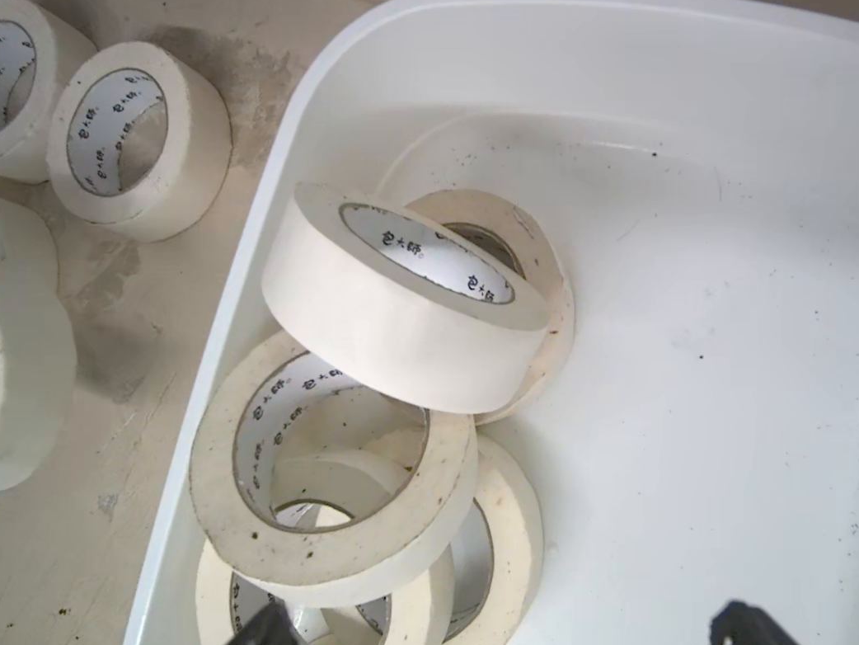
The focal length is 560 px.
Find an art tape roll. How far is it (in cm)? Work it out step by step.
Position in the image: (379, 288)
Opposite edges: (274, 240), (527, 367)
Span in the image = sqrt((527 - 274)^2 + (367 - 240)^2) = 283 px
Real span: about 10.4 cm
Distance from the camera = focal length * real span / span in the image = 560 * 10.4 / 283 = 20.6 cm
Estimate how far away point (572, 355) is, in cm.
31.1
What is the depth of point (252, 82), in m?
0.392
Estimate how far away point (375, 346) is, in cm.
19.2
